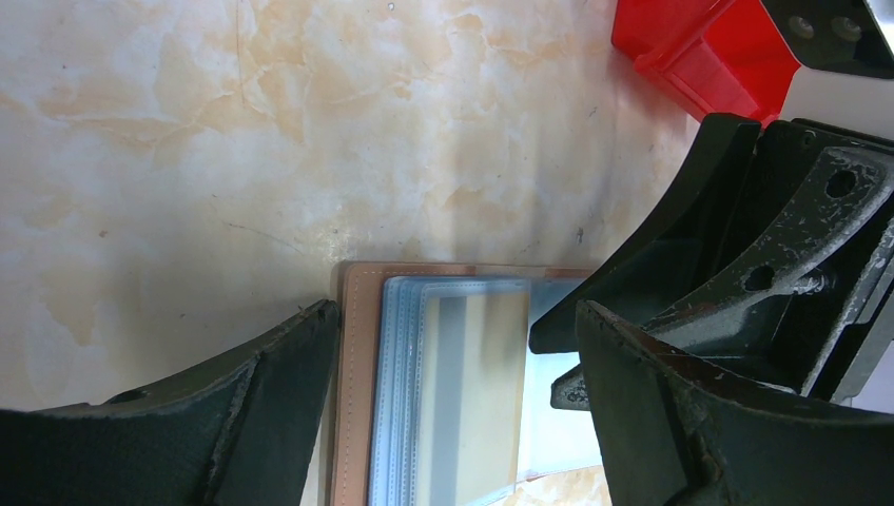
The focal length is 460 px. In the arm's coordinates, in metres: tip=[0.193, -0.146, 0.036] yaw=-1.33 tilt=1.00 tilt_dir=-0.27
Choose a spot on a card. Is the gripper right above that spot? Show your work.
Card: pixel (474, 381)
Going straight down, the gripper lands at: (423, 304)
Offset right in the picture ≈ 0.026 m
Offset up in the picture ≈ -0.033 m
Picture right, in the arm's axes = (cos(yaw), sin(yaw)) = (cos(-1.33), sin(-1.33)) = (0.238, -0.971)
Picture up, in the arm's axes = (-sin(yaw), cos(yaw)) = (0.971, 0.238)
Move = offset right · picture right + offset up · picture up = 0.026 · (0.238, -0.971) + (-0.033) · (0.971, 0.238) = (-0.026, -0.033) m
Goal = tip + move = (0.193, -0.146) + (-0.026, -0.033) = (0.167, -0.179) m
Distance to move = √((-0.026)² + (-0.033)²) = 0.042 m
Lined up (within 0.02 m)? 0.042 ≥ 0.02, so no
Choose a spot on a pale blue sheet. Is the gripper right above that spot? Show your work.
Pale blue sheet: pixel (546, 423)
Going straight down, the gripper lands at: (423, 304)
Offset right in the picture ≈ 0.085 m
Offset up in the picture ≈ -0.070 m
Picture right, in the arm's axes = (cos(yaw), sin(yaw)) = (cos(-1.33), sin(-1.33)) = (0.238, -0.971)
Picture up, in the arm's axes = (-sin(yaw), cos(yaw)) = (0.971, 0.238)
Move = offset right · picture right + offset up · picture up = 0.085 · (0.238, -0.971) + (-0.070) · (0.971, 0.238) = (-0.048, -0.099) m
Goal = tip + move = (0.193, -0.146) + (-0.048, -0.099) = (0.145, -0.245) m
Distance to move = √((-0.048)² + (-0.099)²) = 0.110 m
Lined up (within 0.02 m)? 0.110 ≥ 0.02, so no
